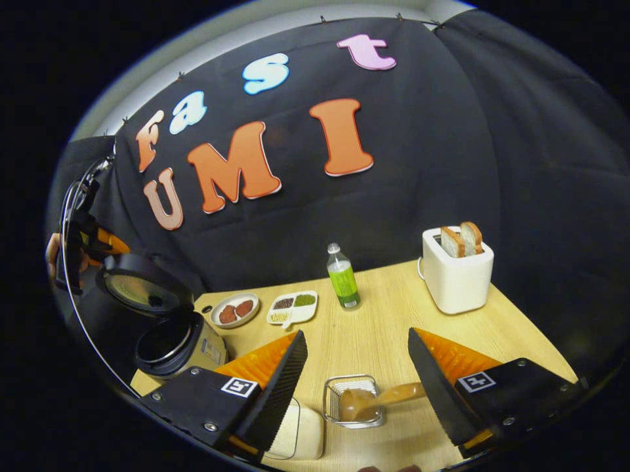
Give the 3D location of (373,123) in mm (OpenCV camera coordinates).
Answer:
(172, -418, 572)

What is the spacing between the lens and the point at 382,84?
51.4 centimetres

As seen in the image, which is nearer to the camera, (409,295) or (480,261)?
(480,261)

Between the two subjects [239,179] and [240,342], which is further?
[239,179]

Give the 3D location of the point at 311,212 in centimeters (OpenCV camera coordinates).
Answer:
(-1.3, -9.0, 71.3)

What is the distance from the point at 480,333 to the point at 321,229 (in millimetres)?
597

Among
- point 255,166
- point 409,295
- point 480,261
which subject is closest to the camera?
point 480,261

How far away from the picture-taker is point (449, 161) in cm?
56.6

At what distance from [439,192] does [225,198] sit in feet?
2.536

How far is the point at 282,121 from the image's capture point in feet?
2.016

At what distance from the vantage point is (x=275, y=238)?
30.31 inches

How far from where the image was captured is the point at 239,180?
70.5 cm

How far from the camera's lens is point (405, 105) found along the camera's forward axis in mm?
529

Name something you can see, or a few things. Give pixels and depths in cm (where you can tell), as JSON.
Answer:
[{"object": "green bottle", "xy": [342, 278], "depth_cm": 49.8}, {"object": "wooden spoon", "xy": [384, 396]}, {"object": "wooden table", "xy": [384, 308], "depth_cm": 49.0}, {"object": "wire chopstick holder", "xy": [351, 401]}, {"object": "dark rice cooker", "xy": [177, 341]}]

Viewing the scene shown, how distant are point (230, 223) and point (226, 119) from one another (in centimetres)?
46.2

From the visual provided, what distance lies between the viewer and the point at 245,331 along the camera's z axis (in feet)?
1.842

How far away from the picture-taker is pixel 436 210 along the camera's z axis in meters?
0.635

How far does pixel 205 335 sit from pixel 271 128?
2.333ft
